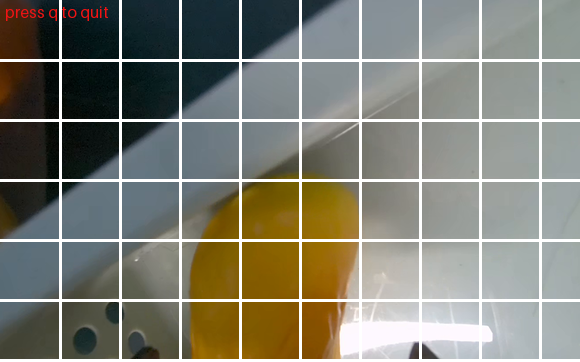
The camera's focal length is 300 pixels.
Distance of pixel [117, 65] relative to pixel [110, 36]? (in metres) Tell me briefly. Looks like 0.010 metres.
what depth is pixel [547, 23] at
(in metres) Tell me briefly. About 0.097 metres.
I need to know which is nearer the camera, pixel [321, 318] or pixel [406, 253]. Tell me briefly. That's pixel [321, 318].
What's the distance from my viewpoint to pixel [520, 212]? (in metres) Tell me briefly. 0.111 metres from the camera.
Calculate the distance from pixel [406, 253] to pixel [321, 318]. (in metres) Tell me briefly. It's about 0.052 metres.
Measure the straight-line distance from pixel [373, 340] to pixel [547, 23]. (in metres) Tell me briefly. Roughly 0.124 metres in a straight line.
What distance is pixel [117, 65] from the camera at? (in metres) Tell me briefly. 0.111 metres, roughly.
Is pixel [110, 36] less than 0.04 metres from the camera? No.
